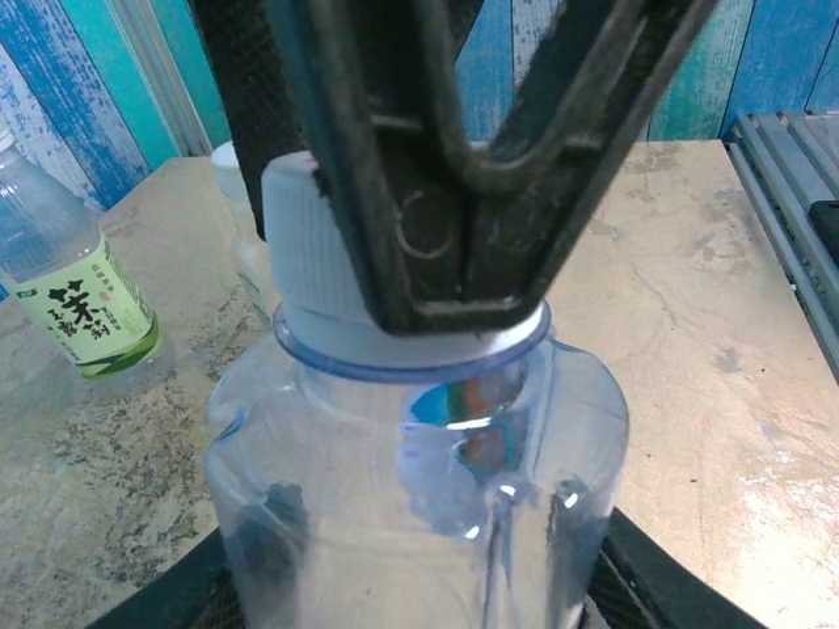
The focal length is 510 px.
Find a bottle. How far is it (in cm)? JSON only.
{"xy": [62, 271], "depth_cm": 30.8}
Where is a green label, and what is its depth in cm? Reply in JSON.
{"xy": [88, 304], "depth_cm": 32.5}
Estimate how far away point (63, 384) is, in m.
0.403
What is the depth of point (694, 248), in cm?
42.5
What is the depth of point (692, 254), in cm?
41.8
